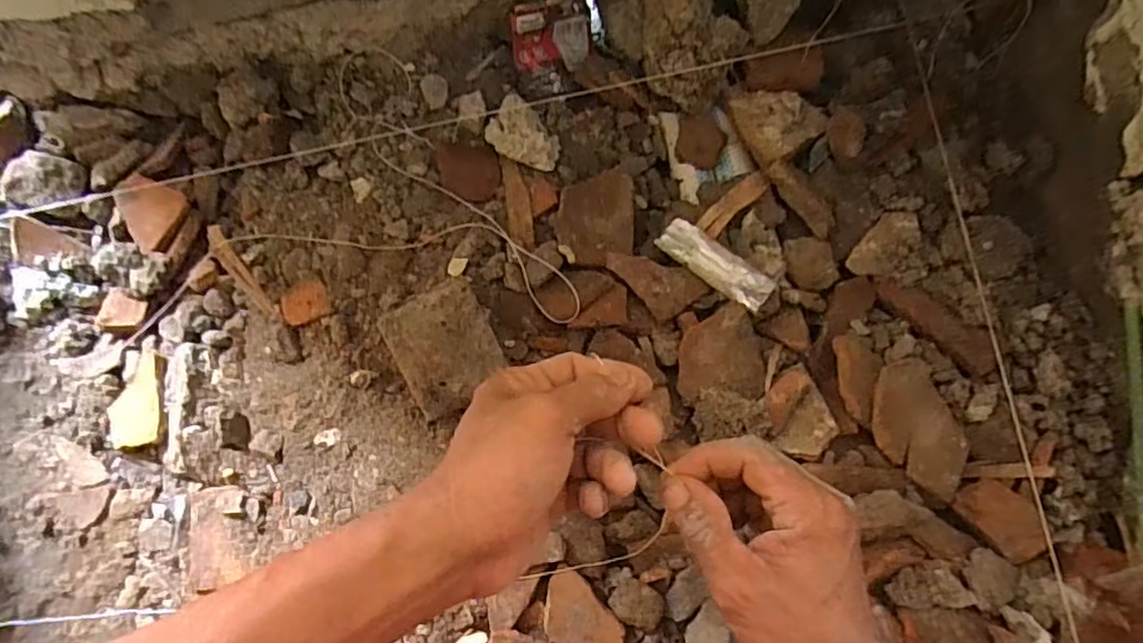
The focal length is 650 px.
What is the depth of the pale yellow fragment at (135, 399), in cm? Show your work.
Edges: (144, 347), (146, 446)
True size ≈ 8.3 cm
Apparent size = √((146 − 144)² + (446 − 347)²) = 99 px
Distance = focal length × true size / apparent size = 650 × 8.3 / 99 = 54.5 cm
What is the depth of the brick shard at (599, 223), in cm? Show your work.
Edges: (598, 174), (598, 267)
True size ≈ 7.6 cm
Apparent size = 267 − 174 = 93 px
Distance = focal length × true size / apparent size = 650 × 7.6 / 93 = 53.1 cm
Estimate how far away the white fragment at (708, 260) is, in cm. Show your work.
Edges: (664, 229), (767, 301)
True size ≈ 9.9 cm
Apparent size = √((767 − 664)² + (301 − 229)²) = 126 px
Distance = focal length × true size / apparent size = 650 × 9.9 / 126 = 51.1 cm
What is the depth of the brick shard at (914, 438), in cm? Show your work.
Edges: (881, 369), (953, 494)
True size ≈ 10.6 cm
Apparent size = √((953 − 881)² + (494 − 369)²) = 144 px
Distance = focal length × true size / apparent size = 650 × 10.6 / 144 = 47.8 cm
